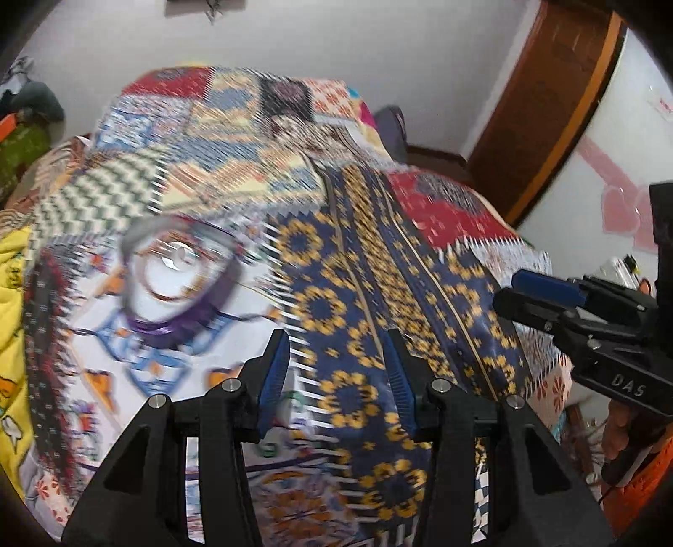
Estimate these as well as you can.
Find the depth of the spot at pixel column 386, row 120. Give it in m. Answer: 1.35 m
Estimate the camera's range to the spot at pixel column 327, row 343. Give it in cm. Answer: 18 cm
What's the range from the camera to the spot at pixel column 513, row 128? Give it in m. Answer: 1.35 m
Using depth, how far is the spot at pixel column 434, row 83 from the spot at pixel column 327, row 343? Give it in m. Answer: 1.87 m
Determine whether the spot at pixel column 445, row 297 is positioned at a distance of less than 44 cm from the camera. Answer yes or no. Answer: yes
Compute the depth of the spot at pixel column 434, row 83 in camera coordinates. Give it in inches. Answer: 52 in
